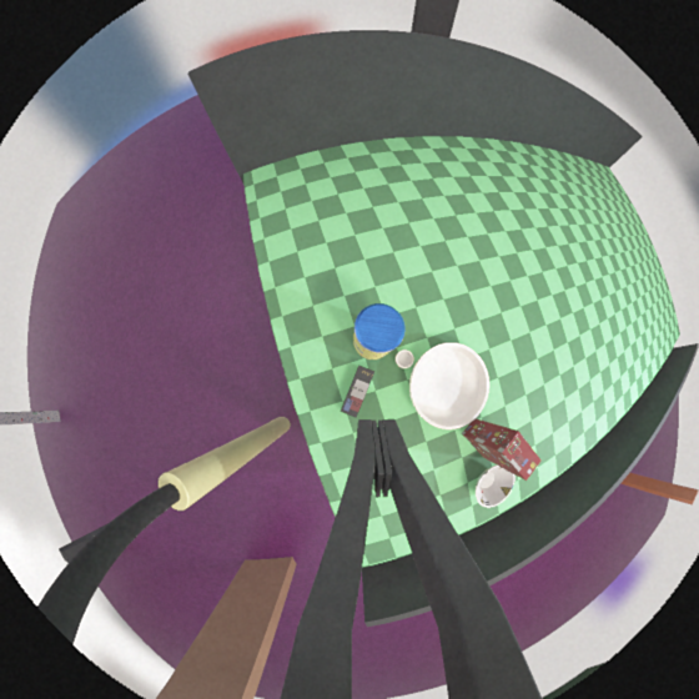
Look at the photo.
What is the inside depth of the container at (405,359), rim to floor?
11 mm.
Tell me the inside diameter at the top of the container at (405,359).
27 mm.
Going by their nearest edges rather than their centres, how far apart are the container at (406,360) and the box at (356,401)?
41 mm.
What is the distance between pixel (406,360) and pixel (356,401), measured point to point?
114 mm.
